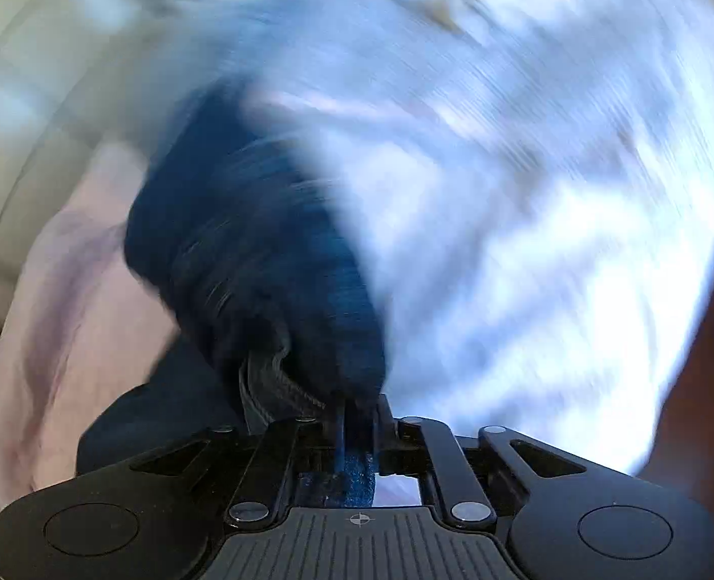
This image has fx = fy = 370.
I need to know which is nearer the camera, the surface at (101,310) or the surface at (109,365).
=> surface at (109,365)
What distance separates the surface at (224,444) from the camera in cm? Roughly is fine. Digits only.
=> 8
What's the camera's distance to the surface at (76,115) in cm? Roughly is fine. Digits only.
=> 120
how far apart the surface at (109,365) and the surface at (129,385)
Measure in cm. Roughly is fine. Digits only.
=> 8
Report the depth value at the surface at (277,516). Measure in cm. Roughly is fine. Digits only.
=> 5
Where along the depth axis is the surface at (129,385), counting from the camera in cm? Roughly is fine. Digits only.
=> 41
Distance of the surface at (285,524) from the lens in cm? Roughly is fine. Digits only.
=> 5
